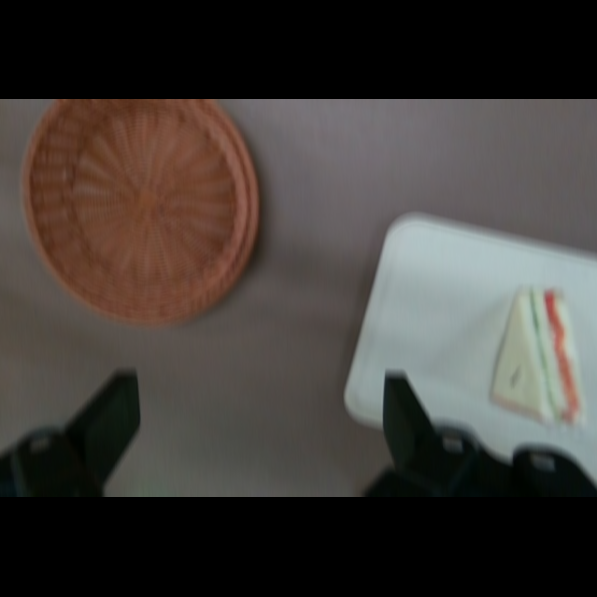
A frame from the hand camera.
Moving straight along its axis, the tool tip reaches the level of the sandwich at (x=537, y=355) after 27.5 centimetres.
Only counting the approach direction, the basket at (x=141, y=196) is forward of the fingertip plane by 36.8 centimetres.
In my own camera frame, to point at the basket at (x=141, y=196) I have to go up.
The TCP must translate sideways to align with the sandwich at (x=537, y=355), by 28.0 centimetres right.
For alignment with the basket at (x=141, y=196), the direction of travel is left.
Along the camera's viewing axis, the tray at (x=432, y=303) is 49.8 centimetres out.
